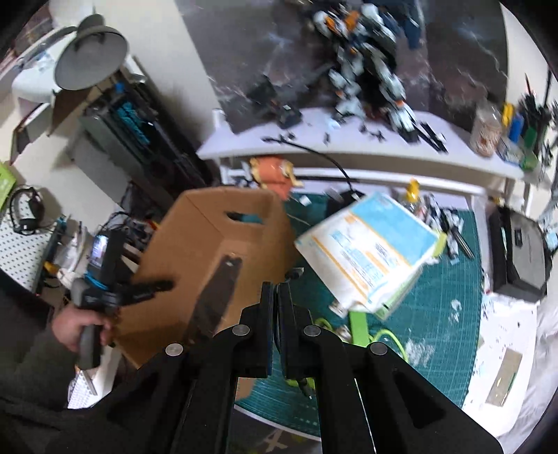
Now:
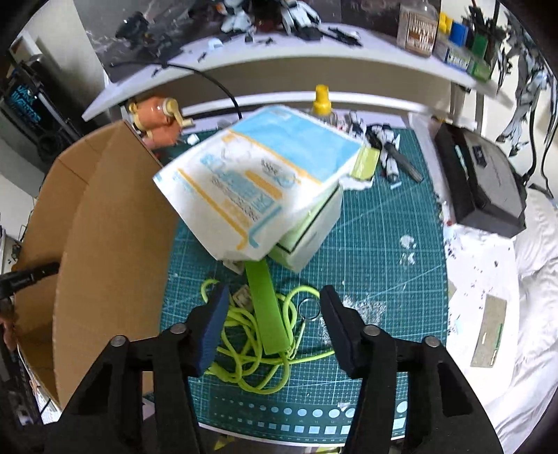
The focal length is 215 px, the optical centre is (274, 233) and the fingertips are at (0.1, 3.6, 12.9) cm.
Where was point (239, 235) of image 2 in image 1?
[360, 295]
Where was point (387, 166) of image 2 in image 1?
[450, 246]
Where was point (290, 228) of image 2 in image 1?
[392, 294]
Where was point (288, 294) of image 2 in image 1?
[375, 335]
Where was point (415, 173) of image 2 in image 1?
[469, 252]
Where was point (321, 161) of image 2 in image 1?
[412, 248]
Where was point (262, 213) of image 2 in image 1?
[376, 283]
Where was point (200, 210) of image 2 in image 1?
[332, 272]
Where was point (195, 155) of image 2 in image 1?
[326, 228]
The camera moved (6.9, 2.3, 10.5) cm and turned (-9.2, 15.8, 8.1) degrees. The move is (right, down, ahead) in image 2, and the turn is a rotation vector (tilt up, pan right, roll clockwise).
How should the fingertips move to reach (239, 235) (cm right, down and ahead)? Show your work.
Match in image 1: (360, 295)
Lens distortion: too large to triangulate
Depth ≈ 16.0 cm
Right of the camera = (x - centre x) · depth / focal length = (239 - 274) · 16.0 / 215 = -2.6 cm
Down from the camera = (y - centre y) · depth / focal length = (235 - 233) · 16.0 / 215 = 0.1 cm
From the fingertips = (right, down, depth) - fingertips = (-2.6, 0.1, 16.0) - (0.1, 3.6, 12.9) = (-2.7, -3.5, 3.1) cm
If I closed now, would that point be between the fingertips? no
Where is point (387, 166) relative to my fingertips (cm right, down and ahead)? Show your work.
Match in image 1: (450, 246)
Lens distortion: too large to triangulate
Depth ≈ 24.7 cm
Right of the camera ≈ 15.0 cm
Down from the camera ≈ -8.8 cm
From the fingertips = (right, down, depth) - fingertips = (15.0, -8.8, 24.7) - (0.1, 3.6, 12.9) = (14.9, -12.4, 11.8) cm
If I closed now, would that point be between the fingertips? no
